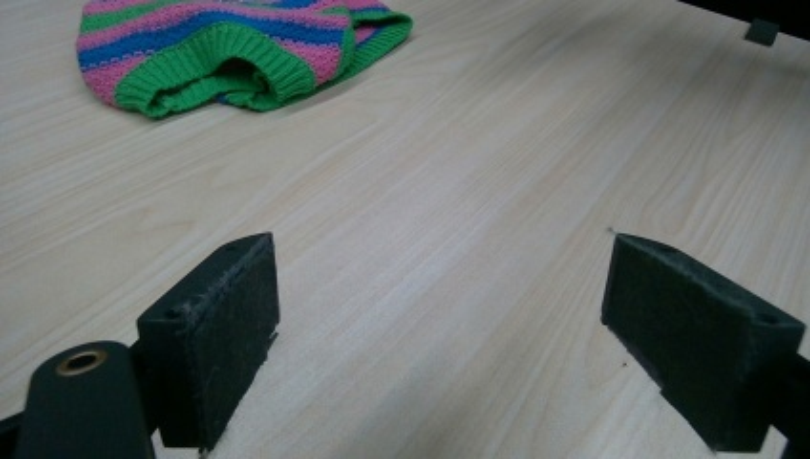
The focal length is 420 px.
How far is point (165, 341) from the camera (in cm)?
6.2
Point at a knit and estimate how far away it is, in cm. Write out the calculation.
Position in the image: (176, 54)
Edges: (79, 59), (379, 59)
Size in the image = 379 - 79 = 300 px
Actual size ≈ 17.3 cm
Depth = focal length · actual size / size in the image = 420 · 17.3 / 300 = 24.2 cm
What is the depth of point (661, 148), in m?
0.238
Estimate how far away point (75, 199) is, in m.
0.189
